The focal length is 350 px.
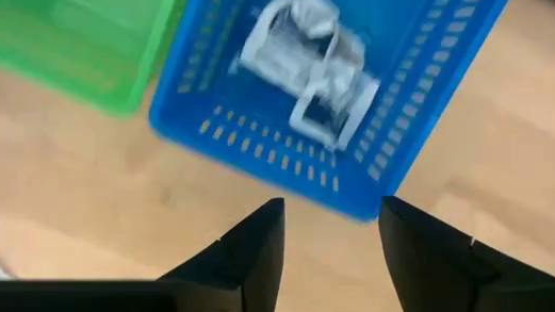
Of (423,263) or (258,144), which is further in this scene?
(258,144)

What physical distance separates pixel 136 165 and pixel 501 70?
0.223 metres

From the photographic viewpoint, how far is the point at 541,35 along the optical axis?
18.5cm

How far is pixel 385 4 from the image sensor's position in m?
0.180

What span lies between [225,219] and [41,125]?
12.1 cm

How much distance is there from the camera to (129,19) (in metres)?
0.188

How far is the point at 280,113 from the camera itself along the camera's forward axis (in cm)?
19.9

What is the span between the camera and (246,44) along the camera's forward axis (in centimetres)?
18.3

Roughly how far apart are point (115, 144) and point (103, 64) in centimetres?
5.4

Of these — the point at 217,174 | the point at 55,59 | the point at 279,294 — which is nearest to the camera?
the point at 55,59

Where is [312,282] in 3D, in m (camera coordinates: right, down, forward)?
(0.024, 0.087, 0.237)

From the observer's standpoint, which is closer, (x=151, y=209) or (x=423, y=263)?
(x=423, y=263)

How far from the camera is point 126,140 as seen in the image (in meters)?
0.209

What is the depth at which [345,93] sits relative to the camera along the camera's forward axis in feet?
0.624

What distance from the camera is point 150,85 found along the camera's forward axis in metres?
0.197

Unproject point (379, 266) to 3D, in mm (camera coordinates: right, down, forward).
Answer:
(70, 75, 232)

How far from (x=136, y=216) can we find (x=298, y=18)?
15.6 cm

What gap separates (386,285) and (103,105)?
0.675ft

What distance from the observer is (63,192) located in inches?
8.68

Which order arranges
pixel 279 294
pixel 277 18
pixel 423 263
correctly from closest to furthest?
pixel 423 263
pixel 277 18
pixel 279 294

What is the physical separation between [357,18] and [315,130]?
65mm

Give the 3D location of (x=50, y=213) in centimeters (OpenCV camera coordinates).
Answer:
(-14.3, 3.6, 22.5)

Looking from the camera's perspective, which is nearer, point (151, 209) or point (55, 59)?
point (55, 59)
